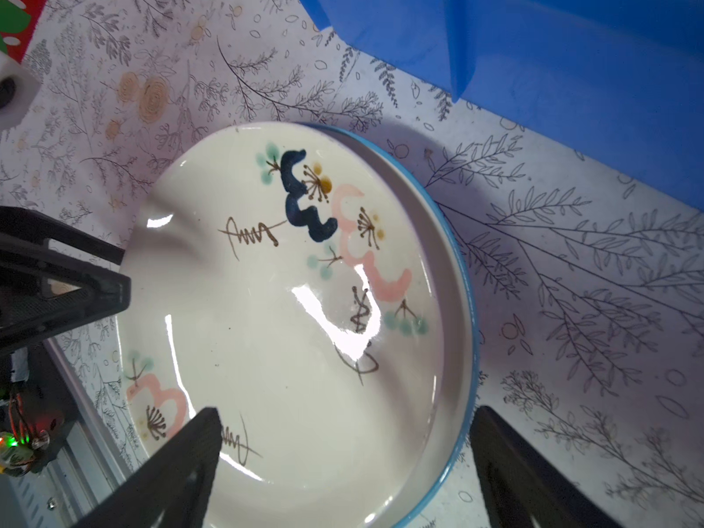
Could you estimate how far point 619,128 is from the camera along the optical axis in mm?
111

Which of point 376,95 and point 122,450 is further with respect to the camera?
point 122,450

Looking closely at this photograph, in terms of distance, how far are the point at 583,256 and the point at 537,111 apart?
6.6 centimetres

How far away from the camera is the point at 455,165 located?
16.2 centimetres

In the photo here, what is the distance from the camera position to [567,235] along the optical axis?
143 millimetres

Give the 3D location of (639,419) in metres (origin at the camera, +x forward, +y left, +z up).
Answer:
(0.131, -0.123, -0.062)

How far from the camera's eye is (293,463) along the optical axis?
156 millimetres

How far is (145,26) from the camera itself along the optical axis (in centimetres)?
26.4

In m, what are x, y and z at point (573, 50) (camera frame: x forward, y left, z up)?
(0.090, -0.067, 0.061)

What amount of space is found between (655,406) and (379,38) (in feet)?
0.673

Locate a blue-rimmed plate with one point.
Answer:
(460, 284)

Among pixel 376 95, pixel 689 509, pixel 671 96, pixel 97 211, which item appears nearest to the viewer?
pixel 671 96

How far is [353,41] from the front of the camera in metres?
0.177

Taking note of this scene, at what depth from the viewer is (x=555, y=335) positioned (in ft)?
0.468

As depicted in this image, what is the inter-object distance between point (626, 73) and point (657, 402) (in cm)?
12.4

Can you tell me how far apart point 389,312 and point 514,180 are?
0.296 ft

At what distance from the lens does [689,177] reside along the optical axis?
114mm

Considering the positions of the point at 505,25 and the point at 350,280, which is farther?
the point at 350,280
